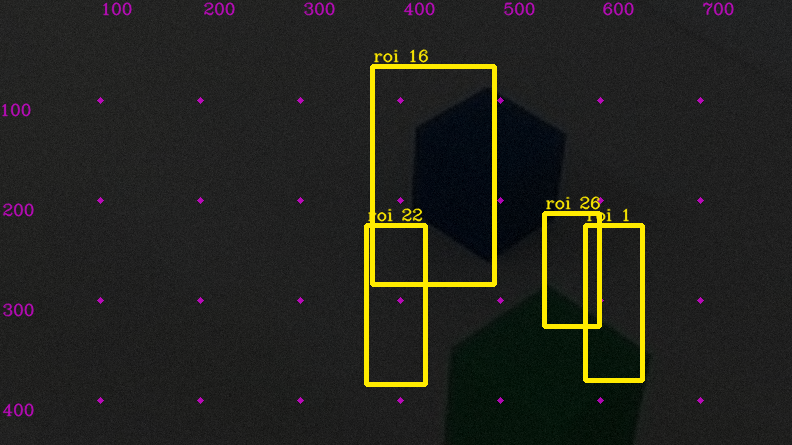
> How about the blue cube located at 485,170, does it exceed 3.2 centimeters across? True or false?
True
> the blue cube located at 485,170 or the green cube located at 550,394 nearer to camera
The green cube
